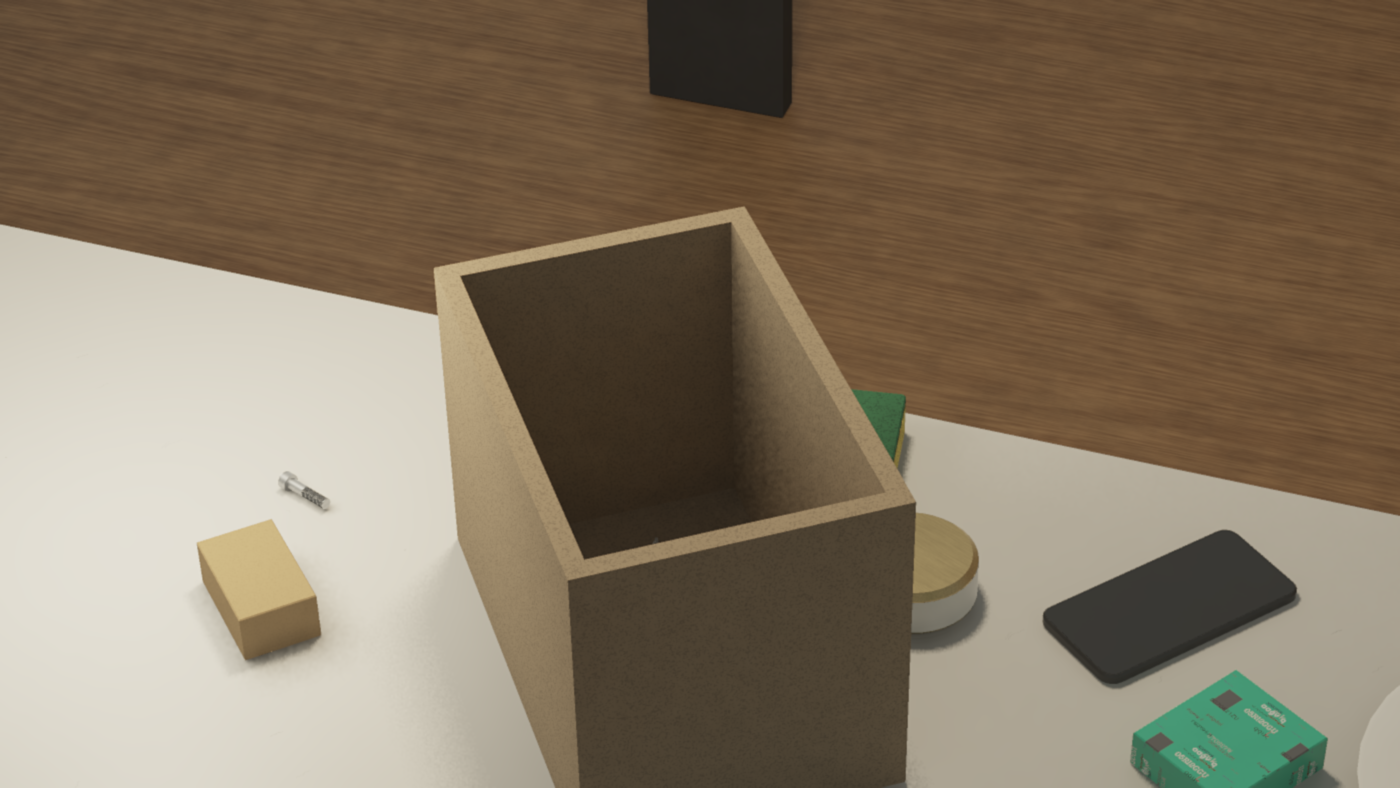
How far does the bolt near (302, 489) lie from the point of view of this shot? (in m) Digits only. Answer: 2.01
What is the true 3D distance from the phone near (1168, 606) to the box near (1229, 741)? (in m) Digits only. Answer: 0.14
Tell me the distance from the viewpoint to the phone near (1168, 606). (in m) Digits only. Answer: 1.91
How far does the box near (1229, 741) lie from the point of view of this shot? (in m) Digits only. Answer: 1.79
